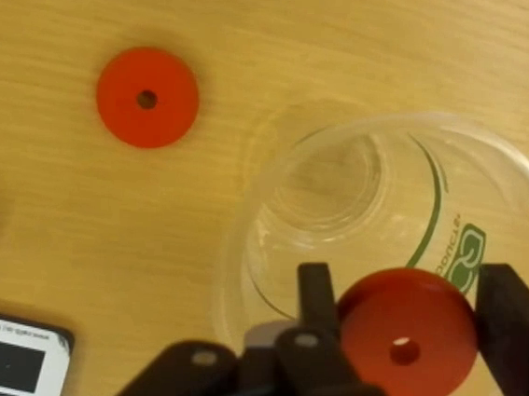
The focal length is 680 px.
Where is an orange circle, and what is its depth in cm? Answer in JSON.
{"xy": [145, 82], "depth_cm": 24.9}
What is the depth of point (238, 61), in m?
0.258
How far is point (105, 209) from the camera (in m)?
0.272
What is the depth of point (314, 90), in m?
0.265
